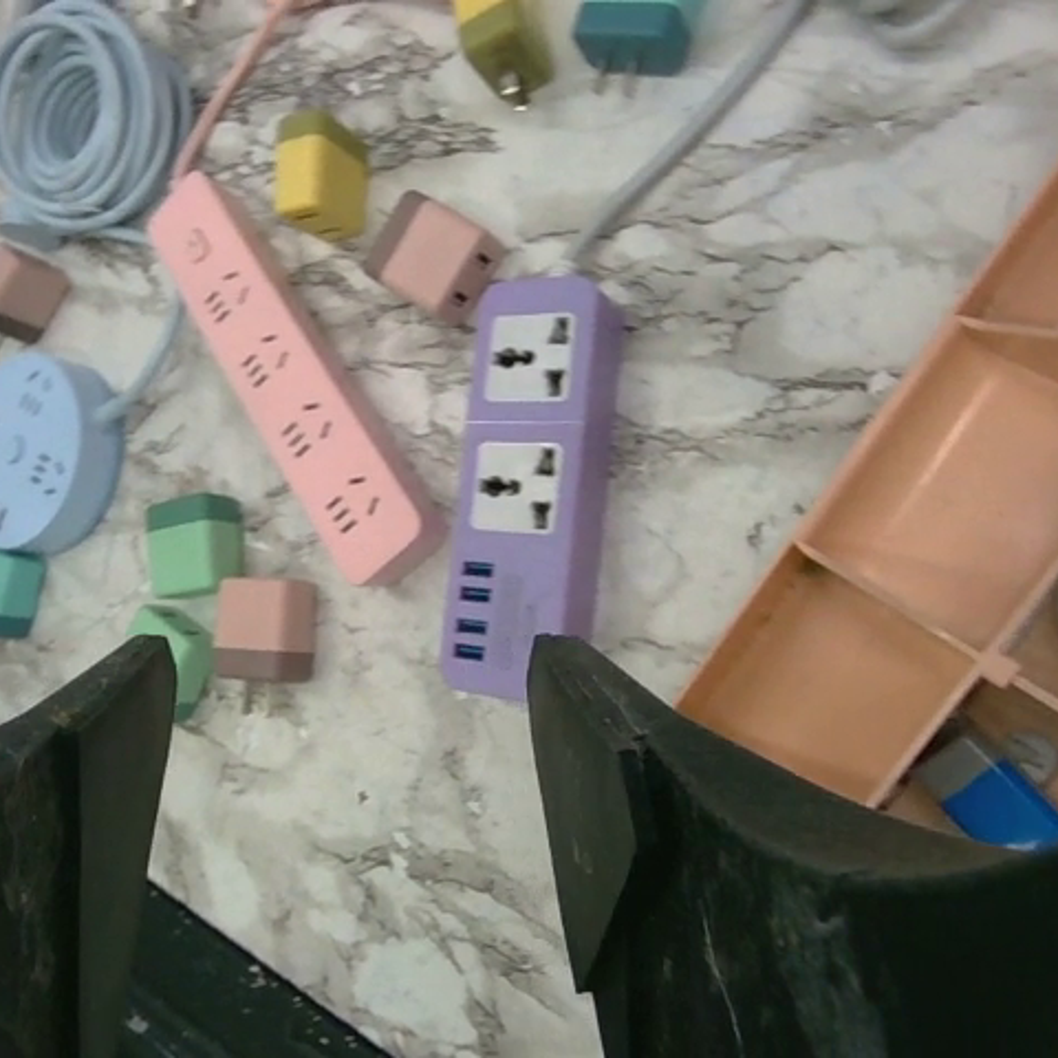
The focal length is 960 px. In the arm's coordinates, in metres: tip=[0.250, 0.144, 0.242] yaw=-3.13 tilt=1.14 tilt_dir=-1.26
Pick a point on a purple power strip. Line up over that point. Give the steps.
Purple power strip: pixel (549, 320)
Spot straight below the gripper: (711, 679)
Offset right in the picture ≈ -0.042 m
Offset up in the picture ≈ 0.134 m
Picture right, in the arm's axes = (cos(yaw), sin(yaw)) = (cos(-3.13), sin(-3.13)) = (-1.000, -0.012)
Picture up, in the arm's axes = (-sin(yaw), cos(yaw)) = (0.012, -1.000)
Move = offset right * picture right + offset up * picture up = -0.042 * (-1.000, -0.012) + 0.134 * (0.012, -1.000) = (0.044, -0.133) m
New position = tip + move = (0.250, 0.144) + (0.044, -0.133) = (0.294, 0.011) m
Distance to move = sqrt(0.044^2 + (-0.133)^2) = 0.140 m
Lined up already (within 0.02 m)? 0.140 >= 0.02, so no
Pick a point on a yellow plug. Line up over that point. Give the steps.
Yellow plug: pixel (322, 159)
Spot straight below the gripper: (711, 679)
Offset right in the picture ≈ -0.140 m
Offset up in the picture ≈ 0.226 m
Picture right, in the arm's axes = (cos(yaw), sin(yaw)) = (cos(-3.13), sin(-3.13)) = (-1.000, -0.012)
Picture up, in the arm's axes = (-sin(yaw), cos(yaw)) = (0.012, -1.000)
Move = offset right * picture right + offset up * picture up = -0.140 * (-1.000, -0.012) + 0.226 * (0.012, -1.000) = (0.143, -0.224) m
New position = tip + move = (0.250, 0.144) + (0.143, -0.224) = (0.393, -0.080) m
Distance to move = sqrt(0.143^2 + (-0.224)^2) = 0.266 m
Lined up already (within 0.02 m)? 0.266 >= 0.02, so no
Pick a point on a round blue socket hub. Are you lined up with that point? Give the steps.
Round blue socket hub: pixel (36, 461)
Spot straight below the gripper: (711, 679)
Offset right in the picture ≈ -0.335 m
Offset up in the picture ≈ 0.119 m
Picture right, in the arm's axes = (cos(yaw), sin(yaw)) = (cos(-3.13), sin(-3.13)) = (-1.000, -0.012)
Picture up, in the arm's axes = (-sin(yaw), cos(yaw)) = (0.012, -1.000)
Move = offset right * picture right + offset up * picture up = -0.335 * (-1.000, -0.012) + 0.119 * (0.012, -1.000) = (0.336, -0.115) m
New position = tip + move = (0.250, 0.144) + (0.336, -0.115) = (0.586, 0.029) m
Distance to move = sqrt(0.336^2 + (-0.115)^2) = 0.355 m
Lined up (within 0.02 m)? 0.355 >= 0.02, so no
